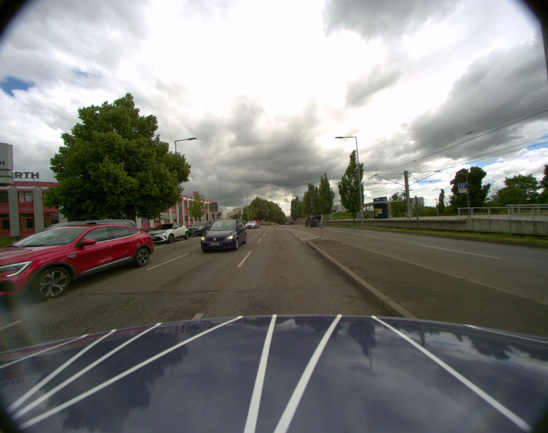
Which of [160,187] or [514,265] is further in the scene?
[160,187]

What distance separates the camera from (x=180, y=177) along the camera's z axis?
59.4 feet

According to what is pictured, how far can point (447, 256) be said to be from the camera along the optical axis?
287 inches

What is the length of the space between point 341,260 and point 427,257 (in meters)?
3.54

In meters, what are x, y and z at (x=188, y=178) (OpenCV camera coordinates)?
(-8.23, -3.79, 18.34)

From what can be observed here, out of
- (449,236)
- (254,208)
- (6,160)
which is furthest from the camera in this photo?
(254,208)

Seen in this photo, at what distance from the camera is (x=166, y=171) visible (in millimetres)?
14711

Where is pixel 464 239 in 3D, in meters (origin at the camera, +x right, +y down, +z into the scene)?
(10.19, 1.14, 10.35)

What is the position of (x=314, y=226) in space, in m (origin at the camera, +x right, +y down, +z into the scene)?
(6.29, 1.23, 30.81)

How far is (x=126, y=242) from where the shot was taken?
6.22 m

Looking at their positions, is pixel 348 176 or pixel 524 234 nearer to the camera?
pixel 524 234

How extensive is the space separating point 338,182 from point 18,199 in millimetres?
42115

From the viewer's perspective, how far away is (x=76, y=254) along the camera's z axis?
15.3ft

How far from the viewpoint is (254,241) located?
14.1 metres

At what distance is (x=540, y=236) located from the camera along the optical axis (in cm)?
1136

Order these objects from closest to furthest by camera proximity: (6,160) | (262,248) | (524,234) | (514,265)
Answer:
(514,265) → (262,248) → (524,234) → (6,160)

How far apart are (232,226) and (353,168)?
21253mm

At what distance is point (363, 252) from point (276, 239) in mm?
7996

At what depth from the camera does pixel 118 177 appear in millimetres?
12020

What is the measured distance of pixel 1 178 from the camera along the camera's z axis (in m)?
16.3

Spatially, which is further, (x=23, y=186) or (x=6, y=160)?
(x=23, y=186)

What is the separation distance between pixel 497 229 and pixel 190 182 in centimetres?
2581

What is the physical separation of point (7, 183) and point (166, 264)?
63.5 feet
